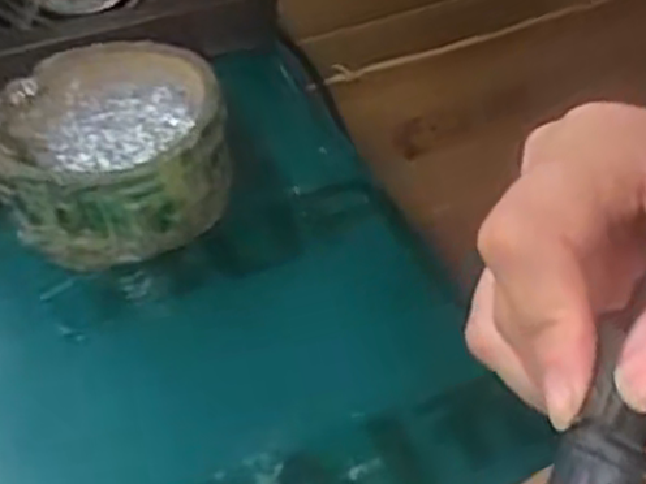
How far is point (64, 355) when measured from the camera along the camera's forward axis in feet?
1.13

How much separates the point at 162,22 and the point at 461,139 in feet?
1.57

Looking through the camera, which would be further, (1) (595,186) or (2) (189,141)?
(2) (189,141)

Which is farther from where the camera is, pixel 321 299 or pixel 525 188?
pixel 321 299

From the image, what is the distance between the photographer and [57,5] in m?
0.43

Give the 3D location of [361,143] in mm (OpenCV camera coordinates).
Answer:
(35, -88, 849)

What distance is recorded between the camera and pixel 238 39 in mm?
465

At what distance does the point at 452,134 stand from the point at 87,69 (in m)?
0.52

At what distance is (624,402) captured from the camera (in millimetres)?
198

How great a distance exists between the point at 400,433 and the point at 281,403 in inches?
1.62

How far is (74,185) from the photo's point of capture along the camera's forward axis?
342 millimetres

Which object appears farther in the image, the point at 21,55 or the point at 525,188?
the point at 21,55

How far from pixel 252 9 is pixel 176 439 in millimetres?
225

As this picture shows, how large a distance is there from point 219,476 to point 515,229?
5.74 inches

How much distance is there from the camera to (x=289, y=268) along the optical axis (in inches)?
14.53

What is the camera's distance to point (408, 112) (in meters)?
0.84

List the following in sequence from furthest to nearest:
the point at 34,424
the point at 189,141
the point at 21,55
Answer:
1. the point at 21,55
2. the point at 189,141
3. the point at 34,424

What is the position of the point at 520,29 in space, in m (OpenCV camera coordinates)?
(0.175, -0.188, 0.827)

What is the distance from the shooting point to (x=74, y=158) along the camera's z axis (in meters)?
0.39

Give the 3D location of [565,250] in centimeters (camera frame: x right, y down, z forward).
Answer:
(5.1, 0.2, 19.9)

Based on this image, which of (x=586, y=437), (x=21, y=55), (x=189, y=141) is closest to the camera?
(x=586, y=437)

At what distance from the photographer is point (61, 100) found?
1.328 ft

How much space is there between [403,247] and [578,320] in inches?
6.76
